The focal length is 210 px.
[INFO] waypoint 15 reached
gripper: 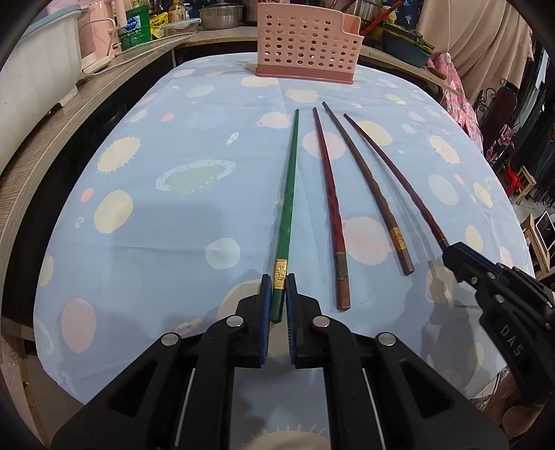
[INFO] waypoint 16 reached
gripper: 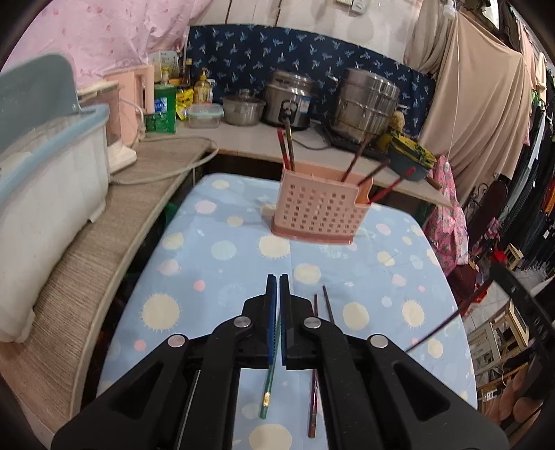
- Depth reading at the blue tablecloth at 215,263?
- ~35.8 centimetres
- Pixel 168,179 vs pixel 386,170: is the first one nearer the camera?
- yes
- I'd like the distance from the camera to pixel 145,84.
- ~41.0 centimetres
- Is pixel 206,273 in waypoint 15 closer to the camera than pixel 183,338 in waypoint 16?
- no
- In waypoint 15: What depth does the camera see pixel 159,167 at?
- ~18.1 centimetres
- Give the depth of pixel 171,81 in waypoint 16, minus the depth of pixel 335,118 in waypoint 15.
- 52.5 centimetres
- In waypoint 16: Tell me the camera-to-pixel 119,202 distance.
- ~32.7 centimetres
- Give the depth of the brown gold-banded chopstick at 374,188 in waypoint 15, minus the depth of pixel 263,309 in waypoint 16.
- 8.9 centimetres
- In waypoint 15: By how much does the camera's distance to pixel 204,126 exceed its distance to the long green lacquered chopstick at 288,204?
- ~5.3 centimetres
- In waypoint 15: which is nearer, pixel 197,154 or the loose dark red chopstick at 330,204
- the loose dark red chopstick at 330,204
